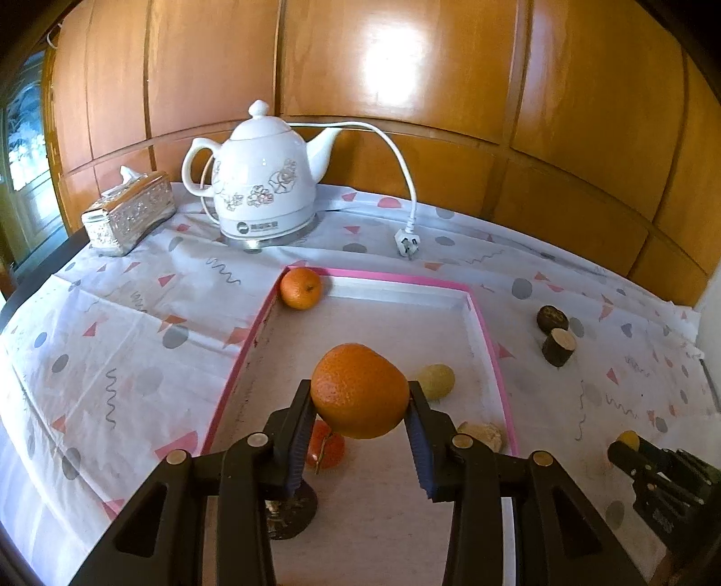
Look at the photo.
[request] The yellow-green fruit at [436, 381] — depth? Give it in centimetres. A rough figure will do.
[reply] 19 cm.
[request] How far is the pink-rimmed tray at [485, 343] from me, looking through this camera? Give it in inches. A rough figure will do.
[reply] 8 in.
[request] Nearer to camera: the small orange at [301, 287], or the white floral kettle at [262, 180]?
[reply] The small orange.
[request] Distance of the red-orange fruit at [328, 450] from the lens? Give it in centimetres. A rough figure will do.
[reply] 15 cm.
